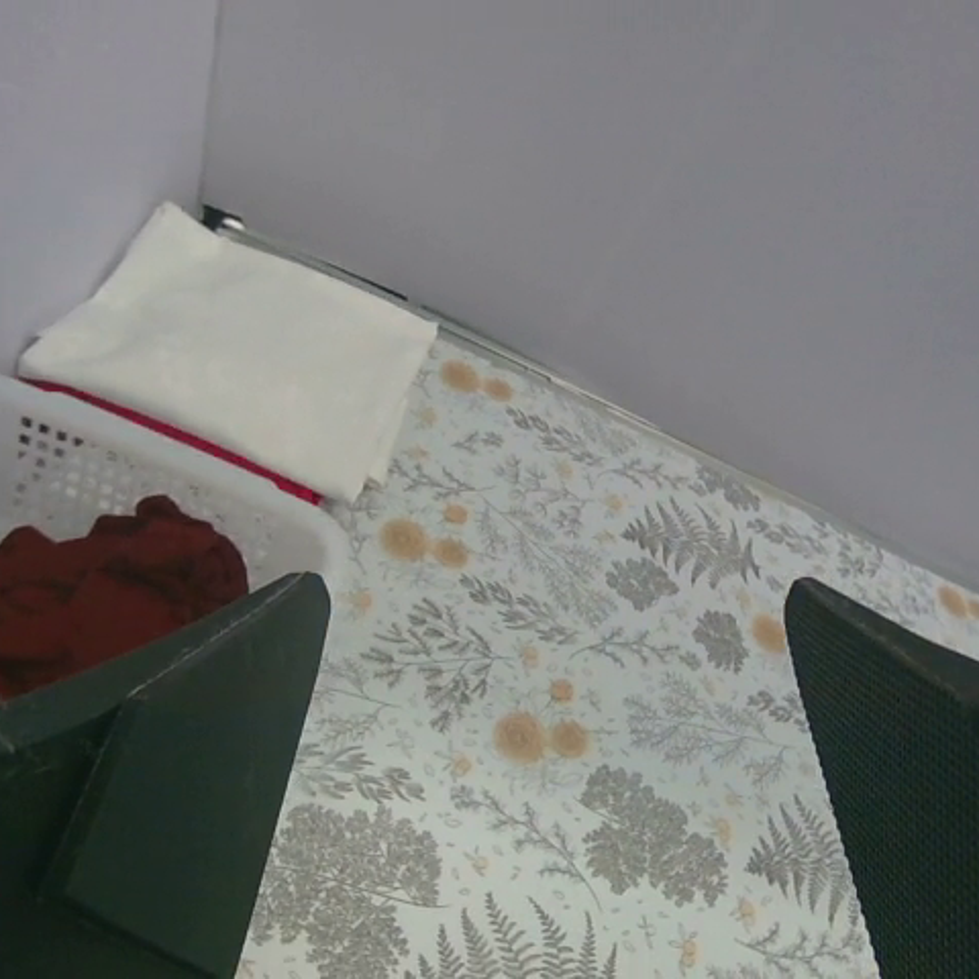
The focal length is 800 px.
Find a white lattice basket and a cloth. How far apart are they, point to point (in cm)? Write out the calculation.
White lattice basket: pixel (17, 453), depth ≈ 48.8 cm
Cloth: pixel (235, 345), depth ≈ 63.6 cm
Offset across the image ≈ 12.1 cm
Depth offset = 63.6 − 48.8 = 14.8 cm
Distance = √(offset across the image² + depth offset²) = √(12.1² + 14.8²) = 19.1 cm
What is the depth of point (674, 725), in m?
0.657
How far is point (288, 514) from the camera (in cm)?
50.1
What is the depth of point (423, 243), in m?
0.770
